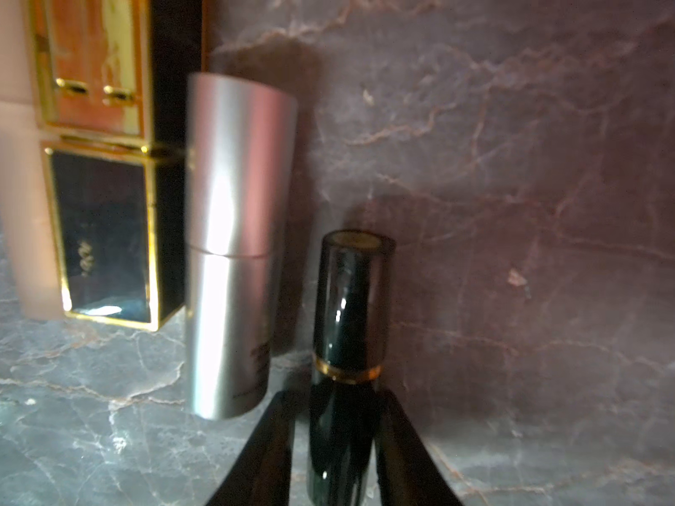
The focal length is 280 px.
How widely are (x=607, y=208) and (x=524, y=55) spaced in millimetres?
44

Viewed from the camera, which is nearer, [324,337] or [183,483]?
[324,337]

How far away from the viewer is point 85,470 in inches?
4.39

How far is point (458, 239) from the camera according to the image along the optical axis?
0.081 meters

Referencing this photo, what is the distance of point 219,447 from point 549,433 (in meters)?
0.117

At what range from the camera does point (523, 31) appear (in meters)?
0.067

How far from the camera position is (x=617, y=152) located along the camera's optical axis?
74 mm

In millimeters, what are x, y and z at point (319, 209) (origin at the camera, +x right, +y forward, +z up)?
(-5, 80, 12)

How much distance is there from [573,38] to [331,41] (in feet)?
0.186

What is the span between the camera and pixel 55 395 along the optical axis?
0.101 meters

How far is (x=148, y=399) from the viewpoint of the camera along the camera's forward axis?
0.101m

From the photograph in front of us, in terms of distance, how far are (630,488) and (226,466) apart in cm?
14.8

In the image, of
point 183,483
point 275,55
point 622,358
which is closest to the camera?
point 275,55

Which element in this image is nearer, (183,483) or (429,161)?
(429,161)

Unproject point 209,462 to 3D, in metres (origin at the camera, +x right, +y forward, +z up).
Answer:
(-0.049, 0.109, -0.075)

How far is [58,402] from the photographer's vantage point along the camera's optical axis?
0.335 feet

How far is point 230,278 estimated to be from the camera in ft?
0.211

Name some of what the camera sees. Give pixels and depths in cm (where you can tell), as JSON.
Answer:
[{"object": "silver tube", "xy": [238, 246], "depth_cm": 6.2}, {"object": "black lipstick", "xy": [349, 306]}]
